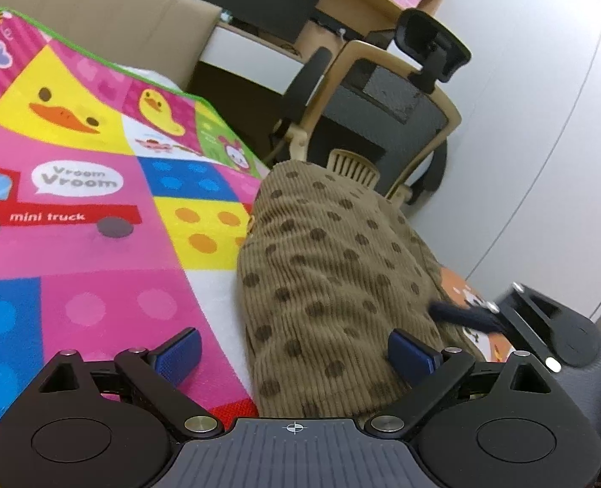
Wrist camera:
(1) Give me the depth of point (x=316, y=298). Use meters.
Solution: 0.151
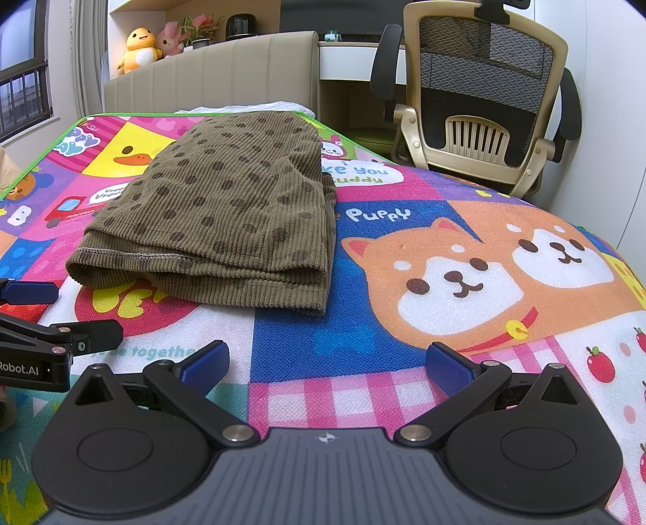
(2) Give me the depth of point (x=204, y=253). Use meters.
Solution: 0.169
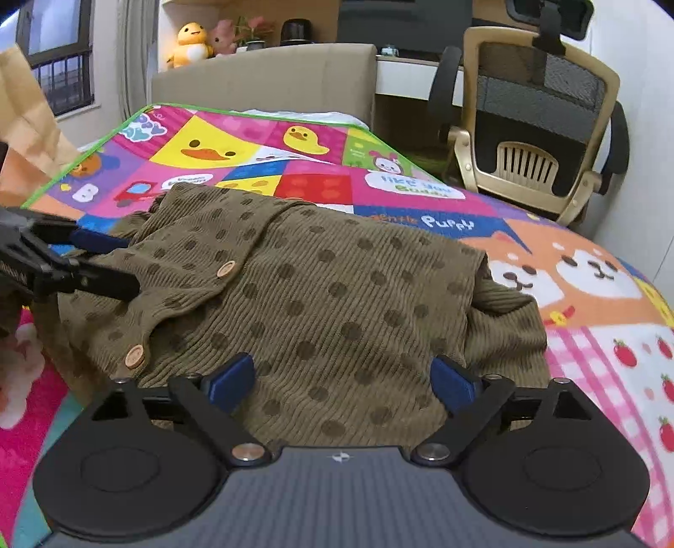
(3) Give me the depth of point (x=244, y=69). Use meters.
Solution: 1.181
